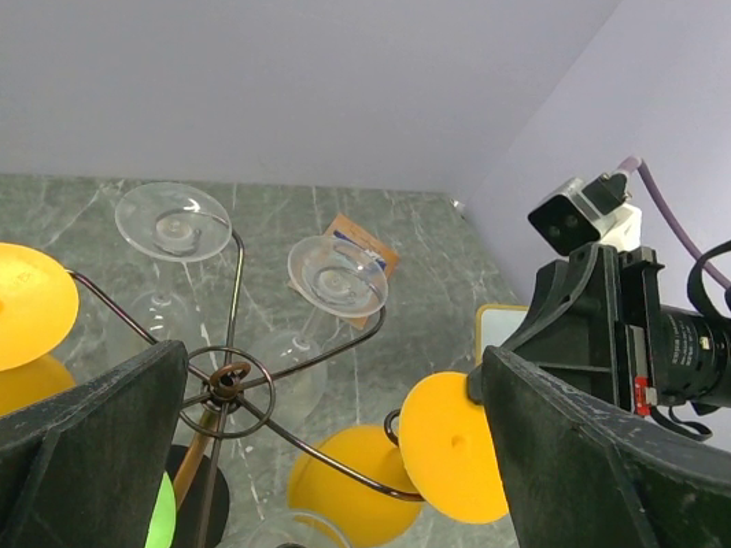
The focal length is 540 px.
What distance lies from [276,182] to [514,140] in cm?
48.0

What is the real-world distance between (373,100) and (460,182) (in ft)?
1.13

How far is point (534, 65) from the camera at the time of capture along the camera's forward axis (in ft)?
3.07

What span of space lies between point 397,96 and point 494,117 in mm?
230

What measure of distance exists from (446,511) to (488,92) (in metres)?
0.83

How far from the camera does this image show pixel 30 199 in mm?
687

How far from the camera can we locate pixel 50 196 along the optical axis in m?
0.70

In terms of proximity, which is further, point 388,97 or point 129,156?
point 388,97

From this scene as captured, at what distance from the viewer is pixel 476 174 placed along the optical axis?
3.726 feet

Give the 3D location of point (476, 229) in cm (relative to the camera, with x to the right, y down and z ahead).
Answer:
(23.5, -9.4, 116.0)

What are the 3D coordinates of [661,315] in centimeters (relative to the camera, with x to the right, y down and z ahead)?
(17.0, 2.4, 31.6)

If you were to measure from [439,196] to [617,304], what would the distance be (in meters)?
0.85

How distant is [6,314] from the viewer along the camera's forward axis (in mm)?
240

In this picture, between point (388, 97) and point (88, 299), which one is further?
point (388, 97)

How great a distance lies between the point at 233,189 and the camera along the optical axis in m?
0.88

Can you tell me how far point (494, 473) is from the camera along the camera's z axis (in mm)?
268

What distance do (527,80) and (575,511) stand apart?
3.199 ft

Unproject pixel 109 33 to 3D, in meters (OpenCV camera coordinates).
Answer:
(-0.299, -0.281, 0.614)

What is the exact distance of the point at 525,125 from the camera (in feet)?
3.45

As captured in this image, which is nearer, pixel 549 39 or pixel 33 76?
pixel 33 76

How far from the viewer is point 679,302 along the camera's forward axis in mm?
824

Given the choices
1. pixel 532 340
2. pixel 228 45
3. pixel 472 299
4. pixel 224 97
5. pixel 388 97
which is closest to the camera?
pixel 532 340

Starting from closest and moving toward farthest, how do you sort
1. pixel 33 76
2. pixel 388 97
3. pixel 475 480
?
pixel 475 480
pixel 33 76
pixel 388 97
